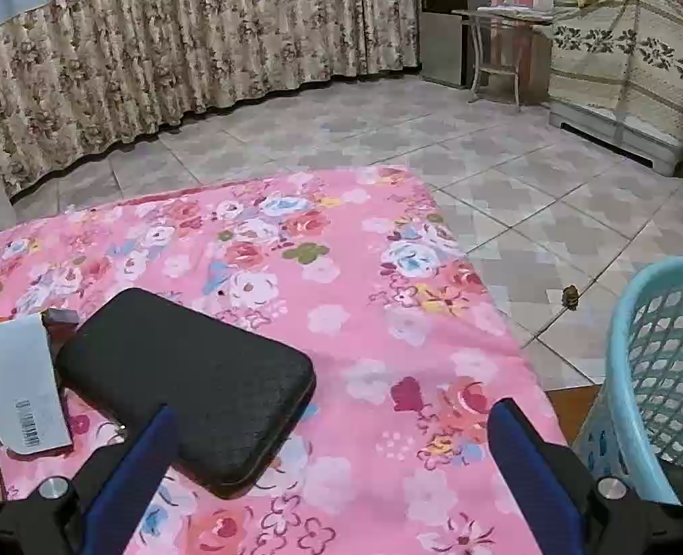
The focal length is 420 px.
Pixel 100,419 is how far from the camera? In cm, please. Answer in a sentence.
From where the picture was taken, pixel 100,419 is about 19 centimetres away.
I'm trying to tell which is farther from the camera, pixel 290,276 or pixel 629,53. Answer in a sentence.
When pixel 290,276 and pixel 629,53 are compared by camera distance, the farther is pixel 629,53.
I want to know how far pixel 106,61 is from pixel 166,50. In cm, please. Answer in a sentence.
Between pixel 106,61 and pixel 166,50, the distance is 33 centimetres.
